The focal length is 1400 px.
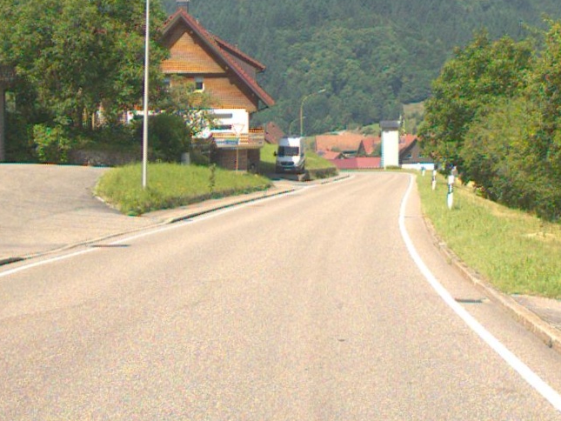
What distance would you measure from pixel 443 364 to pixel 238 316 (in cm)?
384

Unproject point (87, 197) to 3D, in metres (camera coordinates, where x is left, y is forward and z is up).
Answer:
(5.80, 42.19, 0.37)

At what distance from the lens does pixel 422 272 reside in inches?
810

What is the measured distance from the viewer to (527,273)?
17828 millimetres

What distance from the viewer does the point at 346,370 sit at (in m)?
10.9

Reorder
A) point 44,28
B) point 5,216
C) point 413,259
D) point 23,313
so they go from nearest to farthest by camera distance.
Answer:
point 23,313, point 413,259, point 5,216, point 44,28

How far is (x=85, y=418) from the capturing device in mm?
8684

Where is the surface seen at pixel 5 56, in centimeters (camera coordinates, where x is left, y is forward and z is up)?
(1553, 7924, 834)

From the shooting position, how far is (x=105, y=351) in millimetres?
11644

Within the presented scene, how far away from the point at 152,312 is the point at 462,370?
15.7 feet

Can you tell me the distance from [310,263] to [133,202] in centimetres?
2011

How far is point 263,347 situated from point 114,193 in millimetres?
31475

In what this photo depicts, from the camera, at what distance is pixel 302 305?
1571 cm

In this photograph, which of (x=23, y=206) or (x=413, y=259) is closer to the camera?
(x=413, y=259)

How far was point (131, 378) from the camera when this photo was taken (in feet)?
34.0

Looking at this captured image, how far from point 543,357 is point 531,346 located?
0.68m

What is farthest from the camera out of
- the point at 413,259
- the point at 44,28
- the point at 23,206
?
the point at 44,28

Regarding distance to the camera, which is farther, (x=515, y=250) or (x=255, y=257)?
(x=255, y=257)

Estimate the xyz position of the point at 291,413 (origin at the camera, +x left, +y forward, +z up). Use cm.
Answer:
(-7, 900, -123)

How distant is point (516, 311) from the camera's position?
49.3 feet

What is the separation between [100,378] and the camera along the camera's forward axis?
10.3 metres

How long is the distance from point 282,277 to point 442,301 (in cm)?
350

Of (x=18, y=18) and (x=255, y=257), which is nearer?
(x=255, y=257)
